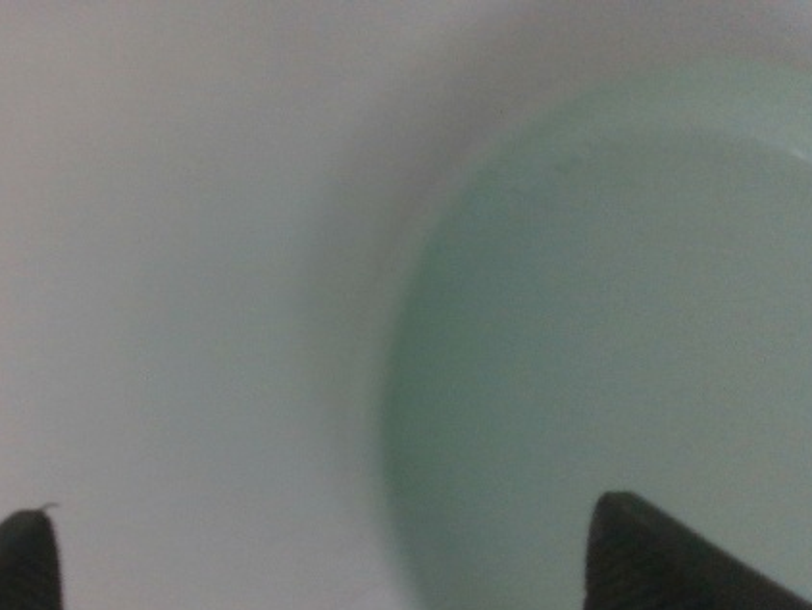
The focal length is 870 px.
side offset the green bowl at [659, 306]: Right: 3.6 inches
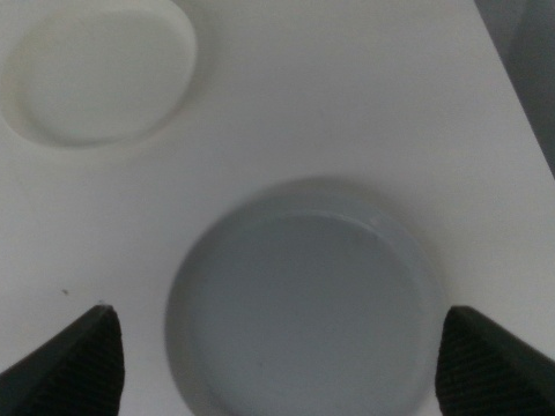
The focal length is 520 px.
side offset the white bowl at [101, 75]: Left: 5.7 inches
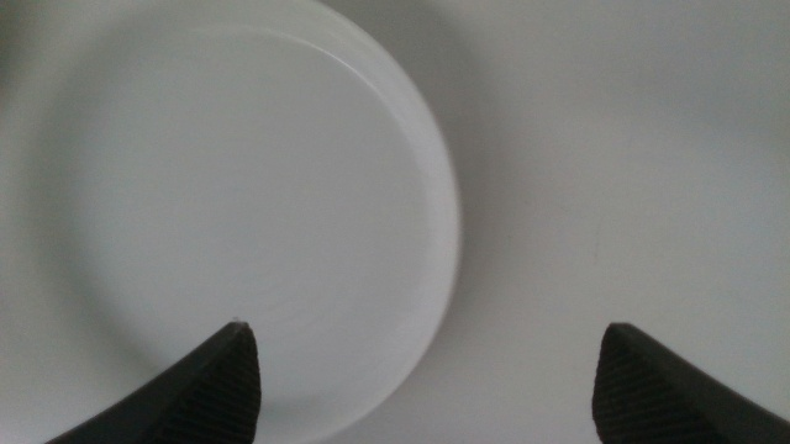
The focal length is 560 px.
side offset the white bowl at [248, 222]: Left: 2.7 inches
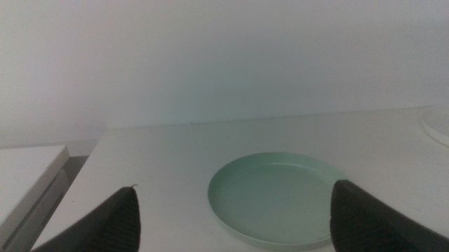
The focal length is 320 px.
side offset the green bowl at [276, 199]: Right: 2.5 inches
